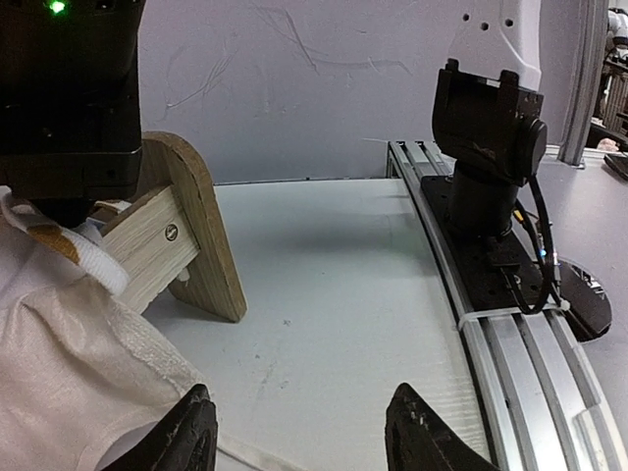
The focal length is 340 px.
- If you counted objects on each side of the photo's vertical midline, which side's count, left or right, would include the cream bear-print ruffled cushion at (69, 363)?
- left
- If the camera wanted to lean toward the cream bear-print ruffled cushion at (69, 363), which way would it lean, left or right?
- left
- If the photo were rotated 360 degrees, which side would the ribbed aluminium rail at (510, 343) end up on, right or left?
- right
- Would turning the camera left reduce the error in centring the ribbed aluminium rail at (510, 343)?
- no
